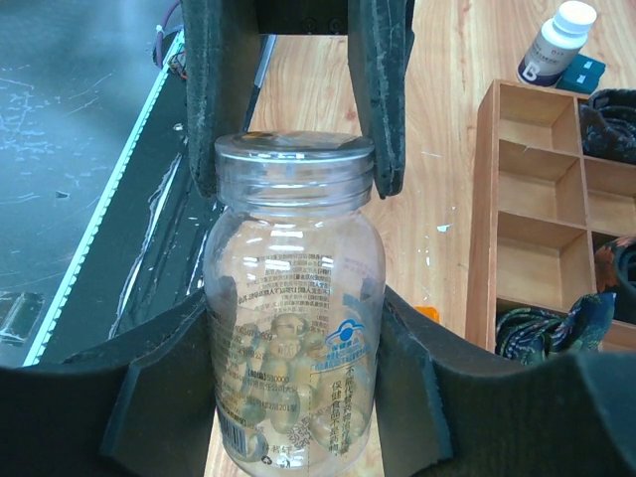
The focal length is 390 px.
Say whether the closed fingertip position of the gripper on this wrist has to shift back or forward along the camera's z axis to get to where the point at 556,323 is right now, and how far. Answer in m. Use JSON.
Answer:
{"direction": "forward", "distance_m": 0.142}

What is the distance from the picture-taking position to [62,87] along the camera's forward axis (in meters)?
0.460

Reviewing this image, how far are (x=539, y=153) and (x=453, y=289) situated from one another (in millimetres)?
166

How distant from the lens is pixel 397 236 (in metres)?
0.390

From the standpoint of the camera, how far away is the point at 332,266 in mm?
95

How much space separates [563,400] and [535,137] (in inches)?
19.29

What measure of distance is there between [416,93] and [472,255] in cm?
22.2

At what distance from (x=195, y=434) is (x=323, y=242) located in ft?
0.204

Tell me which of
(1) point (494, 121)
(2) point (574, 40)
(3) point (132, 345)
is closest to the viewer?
(3) point (132, 345)

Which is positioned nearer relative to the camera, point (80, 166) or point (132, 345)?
point (132, 345)

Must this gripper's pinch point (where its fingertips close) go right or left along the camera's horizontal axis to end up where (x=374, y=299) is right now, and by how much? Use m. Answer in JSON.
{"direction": "right", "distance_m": 0.022}

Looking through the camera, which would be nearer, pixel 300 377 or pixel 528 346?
pixel 300 377

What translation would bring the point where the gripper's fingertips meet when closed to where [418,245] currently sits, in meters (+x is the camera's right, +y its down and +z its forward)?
(0.110, -0.010, 0.236)

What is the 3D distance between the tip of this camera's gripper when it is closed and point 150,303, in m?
0.252

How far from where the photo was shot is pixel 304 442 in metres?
0.098

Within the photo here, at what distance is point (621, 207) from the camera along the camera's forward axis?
40.7cm

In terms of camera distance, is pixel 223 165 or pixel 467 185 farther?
pixel 467 185

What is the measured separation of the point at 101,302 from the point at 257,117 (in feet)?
0.849

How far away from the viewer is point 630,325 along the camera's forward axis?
0.305 meters

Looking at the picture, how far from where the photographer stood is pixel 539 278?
1.211 feet

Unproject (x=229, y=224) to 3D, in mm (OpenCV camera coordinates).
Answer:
(-22, -3, 100)

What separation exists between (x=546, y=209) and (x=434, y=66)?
23.2 cm

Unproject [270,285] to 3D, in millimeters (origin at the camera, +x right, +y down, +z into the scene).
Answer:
(-11, 12, 94)

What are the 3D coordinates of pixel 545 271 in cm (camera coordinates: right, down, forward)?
(22.3, 3.5, 37.3)

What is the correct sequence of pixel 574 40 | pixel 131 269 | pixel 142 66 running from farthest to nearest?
pixel 142 66 → pixel 574 40 → pixel 131 269

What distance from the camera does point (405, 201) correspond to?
408 millimetres

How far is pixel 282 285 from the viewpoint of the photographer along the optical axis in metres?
0.094
